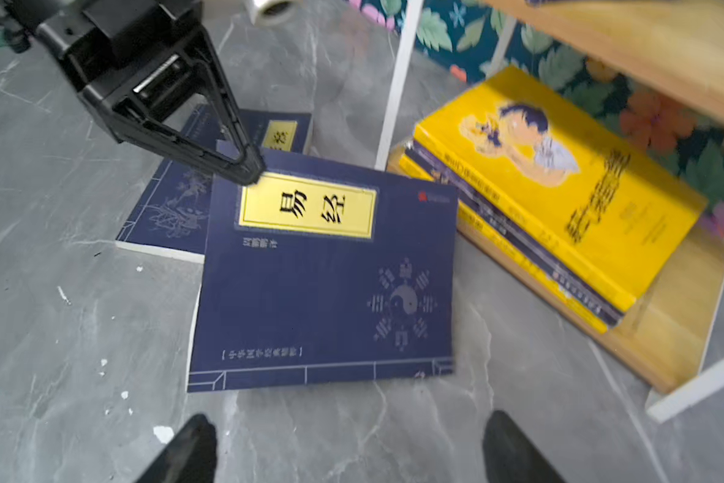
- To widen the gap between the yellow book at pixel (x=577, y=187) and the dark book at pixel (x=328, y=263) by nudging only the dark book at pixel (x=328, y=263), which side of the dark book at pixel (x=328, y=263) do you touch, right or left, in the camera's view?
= right
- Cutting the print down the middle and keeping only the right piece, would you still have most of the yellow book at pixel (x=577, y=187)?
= yes
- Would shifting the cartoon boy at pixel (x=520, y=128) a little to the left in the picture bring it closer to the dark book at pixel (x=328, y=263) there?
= yes
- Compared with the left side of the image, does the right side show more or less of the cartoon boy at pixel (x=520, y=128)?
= more
